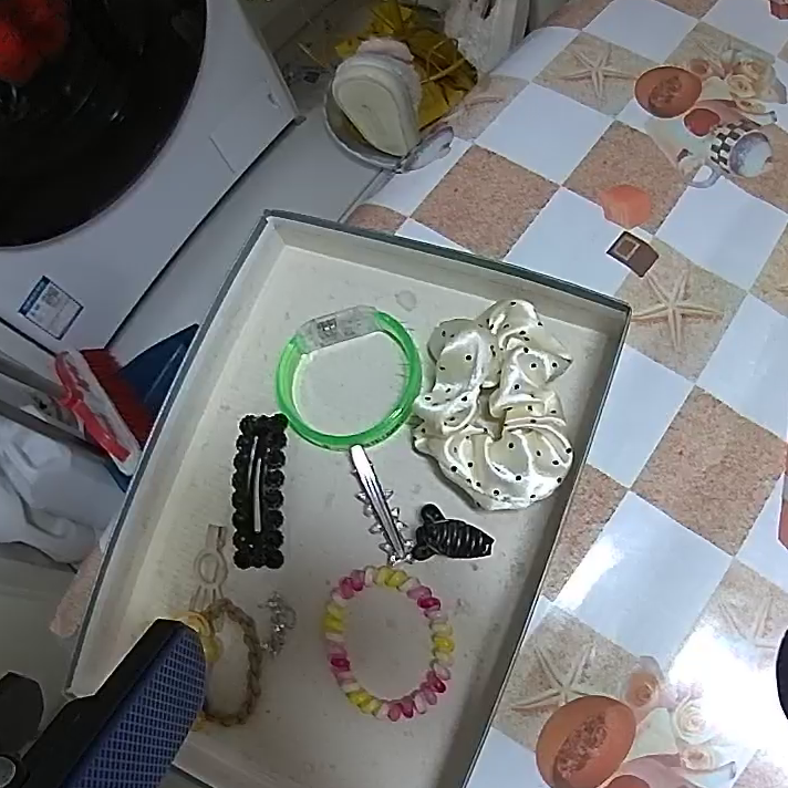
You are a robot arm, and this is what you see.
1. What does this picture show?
A shallow white box of hair accessories and bracelets sits by a checkered tablecloth, with a white front-loading machine and a red-bristled brush nearby.
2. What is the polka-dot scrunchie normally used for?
Tying back hair
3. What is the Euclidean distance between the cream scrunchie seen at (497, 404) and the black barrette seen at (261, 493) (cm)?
13.0 cm
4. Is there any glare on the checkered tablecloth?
Yes, near the lower right
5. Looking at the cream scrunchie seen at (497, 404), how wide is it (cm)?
7.1 cm
